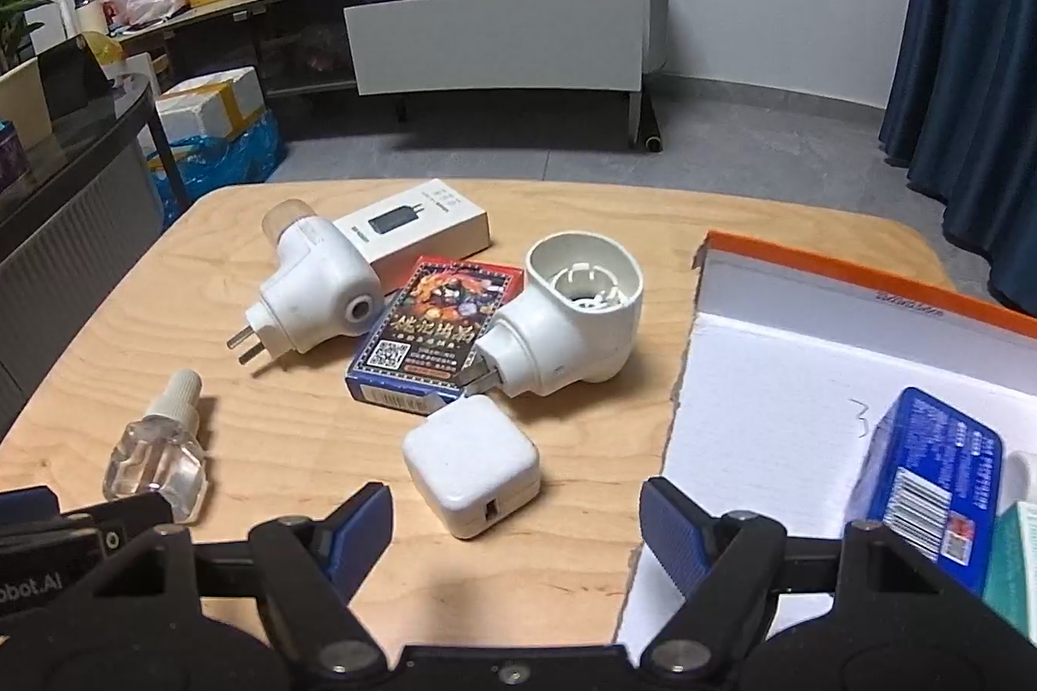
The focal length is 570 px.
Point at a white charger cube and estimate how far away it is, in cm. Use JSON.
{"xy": [471, 464], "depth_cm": 19.7}
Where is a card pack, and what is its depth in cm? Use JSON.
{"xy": [435, 342], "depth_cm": 25.3}
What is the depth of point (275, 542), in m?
0.084
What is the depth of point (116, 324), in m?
0.311
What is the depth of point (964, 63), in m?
0.840
